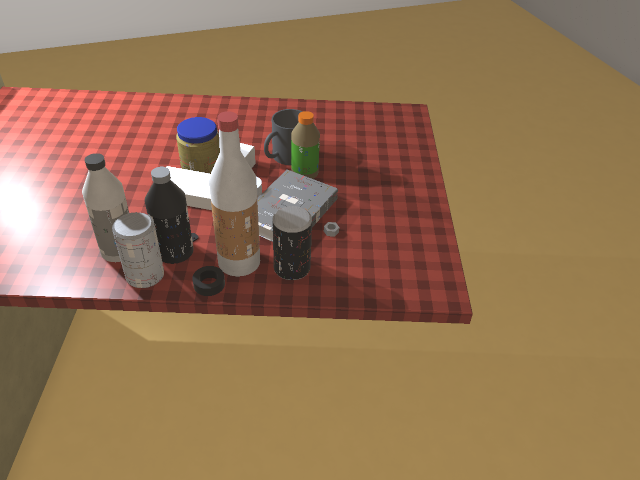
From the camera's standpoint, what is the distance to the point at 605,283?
2.214m

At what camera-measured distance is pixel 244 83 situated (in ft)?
10.566

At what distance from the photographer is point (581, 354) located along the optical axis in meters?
1.970

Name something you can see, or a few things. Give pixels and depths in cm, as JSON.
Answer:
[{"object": "bottle", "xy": [103, 204], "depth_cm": 97.3}]

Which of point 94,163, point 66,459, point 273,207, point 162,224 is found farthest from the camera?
point 66,459

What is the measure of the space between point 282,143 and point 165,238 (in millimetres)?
364

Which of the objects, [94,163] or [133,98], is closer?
[94,163]

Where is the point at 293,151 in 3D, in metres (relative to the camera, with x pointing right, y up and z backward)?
(-0.055, 0.183, -1.224)

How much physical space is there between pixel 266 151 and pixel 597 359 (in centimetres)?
137.8

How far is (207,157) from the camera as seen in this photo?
48.28 inches

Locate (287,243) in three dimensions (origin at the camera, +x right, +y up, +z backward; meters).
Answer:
(-0.054, -0.006, -0.981)

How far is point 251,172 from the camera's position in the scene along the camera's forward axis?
3.077 feet

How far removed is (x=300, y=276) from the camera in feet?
3.414

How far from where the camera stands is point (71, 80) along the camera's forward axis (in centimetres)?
317.7

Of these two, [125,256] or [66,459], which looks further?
[66,459]

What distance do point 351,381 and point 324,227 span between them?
871mm

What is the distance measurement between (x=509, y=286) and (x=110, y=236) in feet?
5.200

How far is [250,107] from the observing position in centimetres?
146.7
